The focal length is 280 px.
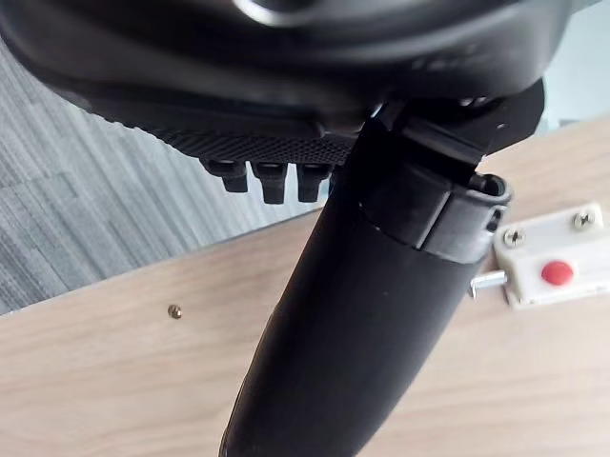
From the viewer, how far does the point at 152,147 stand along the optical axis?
3.436 feet

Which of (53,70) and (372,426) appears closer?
(53,70)

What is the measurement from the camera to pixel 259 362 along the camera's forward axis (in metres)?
0.071

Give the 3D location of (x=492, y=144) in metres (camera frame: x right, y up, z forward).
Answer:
(0.038, 0.022, 0.062)

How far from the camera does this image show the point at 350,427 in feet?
0.206

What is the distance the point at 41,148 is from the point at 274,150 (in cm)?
101.7

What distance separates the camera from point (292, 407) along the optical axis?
0.064 metres

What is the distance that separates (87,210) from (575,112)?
1.043 metres

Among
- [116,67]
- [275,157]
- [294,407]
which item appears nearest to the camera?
[116,67]

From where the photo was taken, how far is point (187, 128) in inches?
2.39

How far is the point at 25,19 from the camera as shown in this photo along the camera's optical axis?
3.7 centimetres

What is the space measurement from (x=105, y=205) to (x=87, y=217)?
0.061 m

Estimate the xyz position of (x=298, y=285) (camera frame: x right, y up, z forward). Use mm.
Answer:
(-4, -9, 64)

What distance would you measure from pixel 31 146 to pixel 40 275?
0.363 meters

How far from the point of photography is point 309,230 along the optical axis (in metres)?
0.133

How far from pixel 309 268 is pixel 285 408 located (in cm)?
3.3

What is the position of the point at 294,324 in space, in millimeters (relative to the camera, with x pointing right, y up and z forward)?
(-5, -17, 62)

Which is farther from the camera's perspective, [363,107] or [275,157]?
[275,157]

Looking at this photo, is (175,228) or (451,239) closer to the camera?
(451,239)

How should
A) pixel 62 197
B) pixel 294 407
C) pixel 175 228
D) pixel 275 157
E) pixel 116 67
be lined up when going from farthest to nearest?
pixel 175 228, pixel 62 197, pixel 275 157, pixel 294 407, pixel 116 67

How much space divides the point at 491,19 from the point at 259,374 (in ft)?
0.258

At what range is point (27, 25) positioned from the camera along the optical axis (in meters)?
0.037

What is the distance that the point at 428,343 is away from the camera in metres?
0.060
